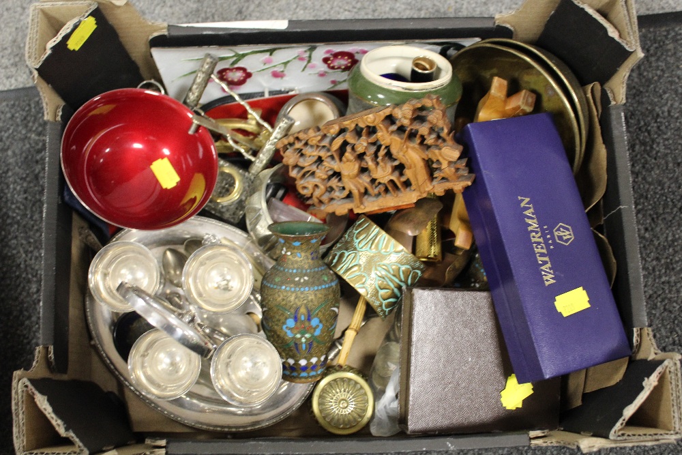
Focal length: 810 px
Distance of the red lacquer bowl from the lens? 61.0 centimetres.
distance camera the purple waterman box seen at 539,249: 54.7 centimetres.
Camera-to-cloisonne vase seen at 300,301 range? 53.9 centimetres.
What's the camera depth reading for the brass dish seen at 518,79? 58.5 centimetres.
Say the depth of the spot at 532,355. 53.5 centimetres.
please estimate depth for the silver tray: 59.2 centimetres.
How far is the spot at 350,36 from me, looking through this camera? 58.7 centimetres.
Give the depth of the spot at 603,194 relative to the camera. 56.9 centimetres.
